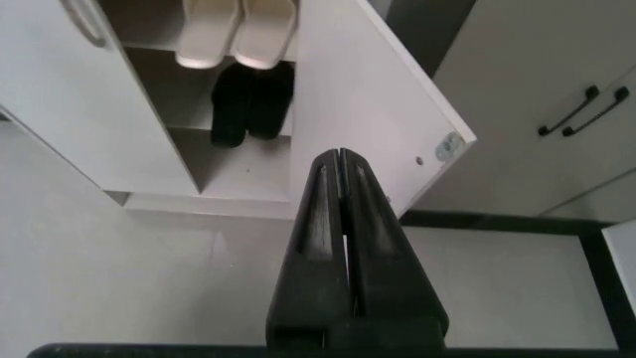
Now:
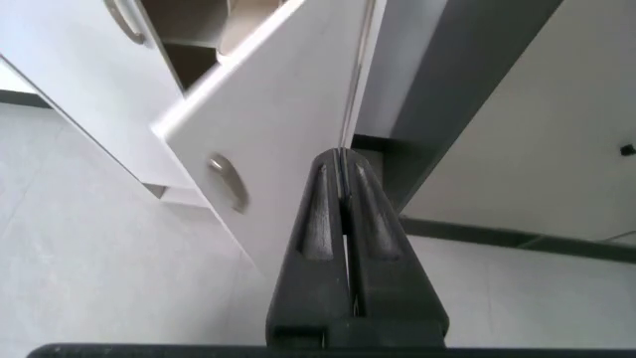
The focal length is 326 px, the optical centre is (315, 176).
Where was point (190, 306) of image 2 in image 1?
[162, 311]
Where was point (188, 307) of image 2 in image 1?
[160, 312]
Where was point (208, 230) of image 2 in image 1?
[176, 234]
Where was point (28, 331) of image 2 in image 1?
out of view
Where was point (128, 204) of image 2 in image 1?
[90, 213]
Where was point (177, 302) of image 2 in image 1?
[148, 308]
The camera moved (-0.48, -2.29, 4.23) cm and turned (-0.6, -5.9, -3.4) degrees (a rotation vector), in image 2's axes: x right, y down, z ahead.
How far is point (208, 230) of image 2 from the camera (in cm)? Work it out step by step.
In image 1: (176, 234)
Lens distortion: small
Corrected for the turn = (176, 234) rotated by (0.6, 5.9, 3.4) degrees = (211, 221)
Disparity in y = 221 - 230 = -9 px, too small to triangulate
Estimated depth ≈ 103.8 cm
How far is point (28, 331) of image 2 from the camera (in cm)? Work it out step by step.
In image 1: out of view, so can't triangulate
Estimated depth ≈ 90.1 cm
